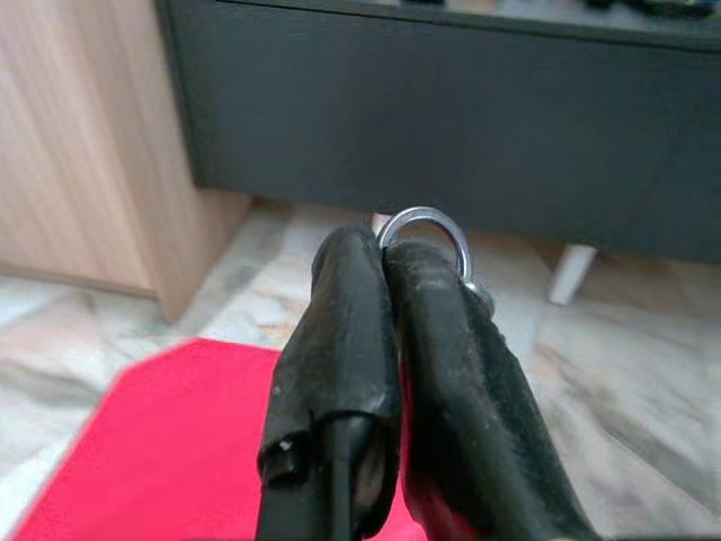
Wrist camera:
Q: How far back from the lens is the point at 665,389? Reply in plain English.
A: The point at 665,389 appears at a camera distance of 84.1 cm.
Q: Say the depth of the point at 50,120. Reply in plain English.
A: In camera coordinates, the point at 50,120 has a depth of 63.7 cm.
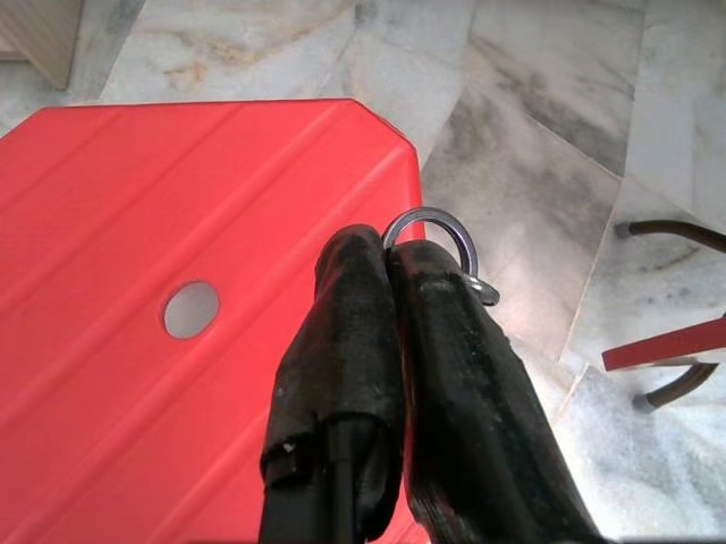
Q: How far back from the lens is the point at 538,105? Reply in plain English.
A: The point at 538,105 appears at a camera distance of 81.2 cm.
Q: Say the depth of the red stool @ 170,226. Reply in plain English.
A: In camera coordinates, the red stool @ 170,226 has a depth of 25.8 cm.
